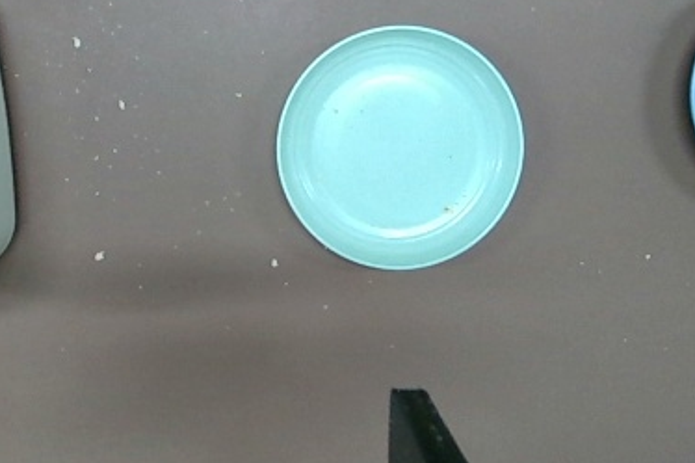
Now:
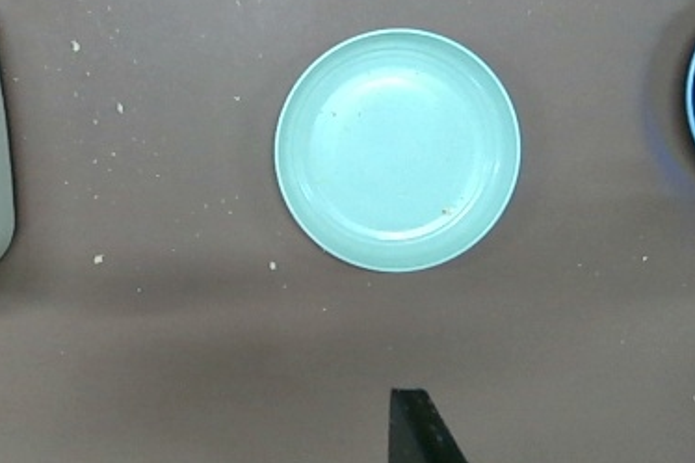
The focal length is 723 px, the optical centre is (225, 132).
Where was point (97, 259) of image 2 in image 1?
[98, 256]
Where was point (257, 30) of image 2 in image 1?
[259, 27]
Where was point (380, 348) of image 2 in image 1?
[381, 346]
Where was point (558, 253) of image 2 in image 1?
[561, 251]
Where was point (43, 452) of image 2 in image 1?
[44, 450]
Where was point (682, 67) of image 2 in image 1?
[687, 65]
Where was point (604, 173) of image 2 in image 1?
[608, 171]
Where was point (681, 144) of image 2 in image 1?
[685, 142]
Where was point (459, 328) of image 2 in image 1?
[462, 326]
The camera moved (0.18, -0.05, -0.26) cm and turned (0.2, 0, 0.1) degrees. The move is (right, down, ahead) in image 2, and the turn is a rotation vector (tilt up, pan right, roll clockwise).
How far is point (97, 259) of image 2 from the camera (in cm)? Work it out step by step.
Match in image 1: (98, 256)
Lens distortion: small
Corrected for the turn = (98, 256) rotated by (-0.2, 0, -0.1) degrees = (98, 259)
Shift in x = 98 − 97 = 1 px, too small to triangulate
Depth by eye ≈ 62.7 cm
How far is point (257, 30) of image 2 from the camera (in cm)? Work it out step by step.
Match in image 1: (259, 27)
Lens distortion: small
Corrected for the turn = (259, 27) rotated by (-0.2, 0, -0.1) degrees = (259, 30)
Shift in x = 259 − 257 = 2 px, too small to triangulate
Depth by eye ≈ 60.8 cm
